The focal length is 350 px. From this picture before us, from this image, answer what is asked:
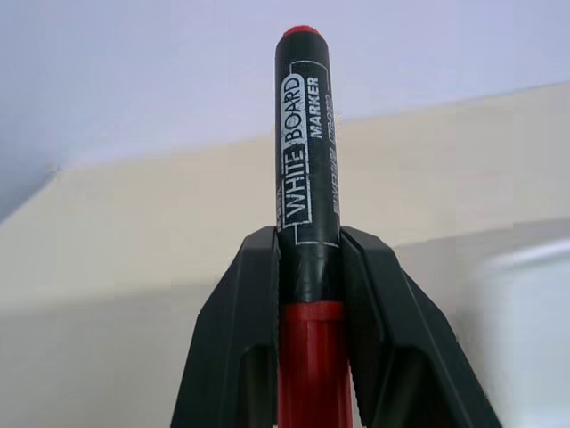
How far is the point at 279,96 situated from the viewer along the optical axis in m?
0.104

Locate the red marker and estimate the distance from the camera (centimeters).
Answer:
(305, 178), 9.1 centimeters

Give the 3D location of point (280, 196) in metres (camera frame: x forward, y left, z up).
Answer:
(0.094, 0.001, 0.005)

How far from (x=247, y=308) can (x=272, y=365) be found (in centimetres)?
1.1

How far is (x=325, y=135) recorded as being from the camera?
0.097 meters

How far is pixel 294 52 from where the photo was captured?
0.103 m

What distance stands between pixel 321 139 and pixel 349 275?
38 mm

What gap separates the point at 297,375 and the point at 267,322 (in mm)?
24

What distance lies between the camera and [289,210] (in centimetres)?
9.1

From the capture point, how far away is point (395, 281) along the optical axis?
0.223 ft

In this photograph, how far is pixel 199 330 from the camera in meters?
0.063

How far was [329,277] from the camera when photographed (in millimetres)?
82

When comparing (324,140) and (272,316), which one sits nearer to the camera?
(272,316)

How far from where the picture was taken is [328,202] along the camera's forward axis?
3.55 inches

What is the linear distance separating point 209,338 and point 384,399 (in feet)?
0.111

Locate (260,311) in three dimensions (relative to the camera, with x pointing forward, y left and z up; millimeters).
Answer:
(62, 4, -17)

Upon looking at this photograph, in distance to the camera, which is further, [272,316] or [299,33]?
[299,33]
